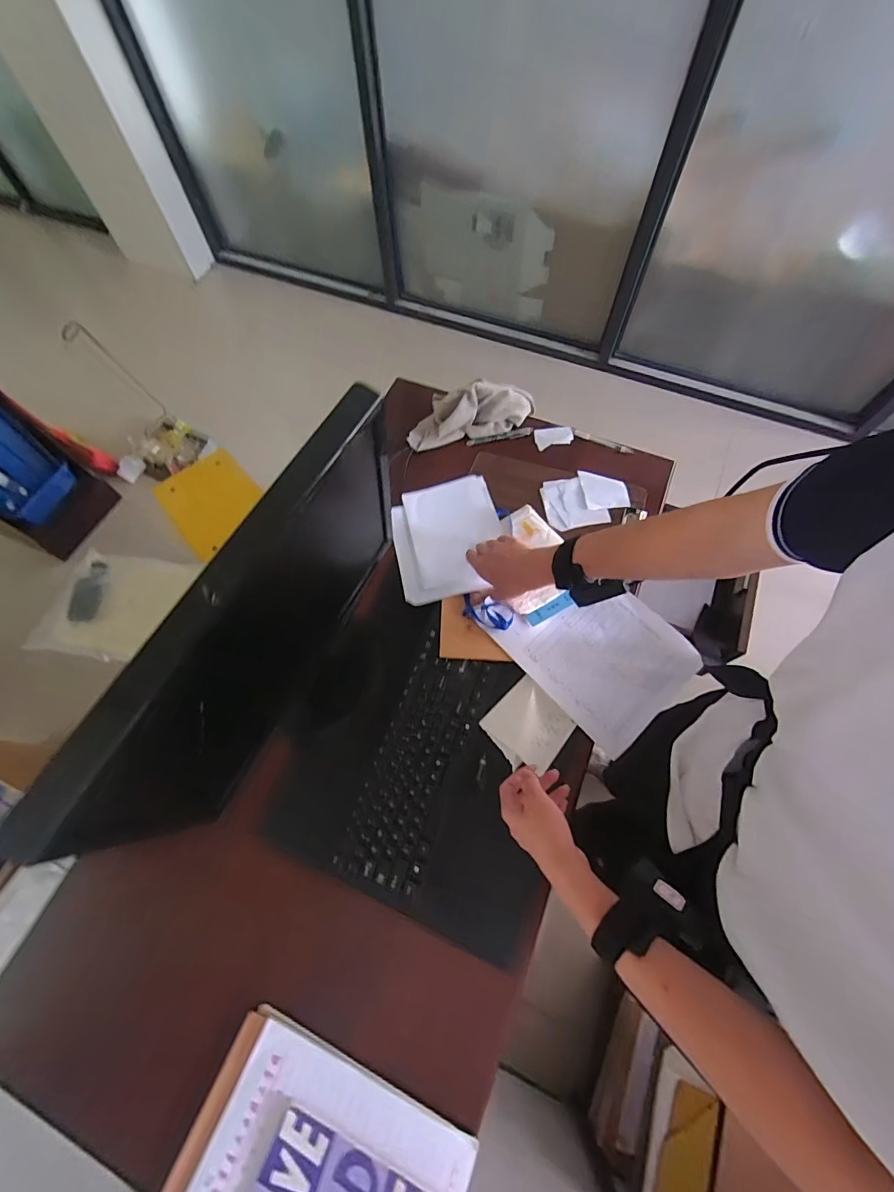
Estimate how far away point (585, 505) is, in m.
0.800
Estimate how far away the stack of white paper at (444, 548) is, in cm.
78.2
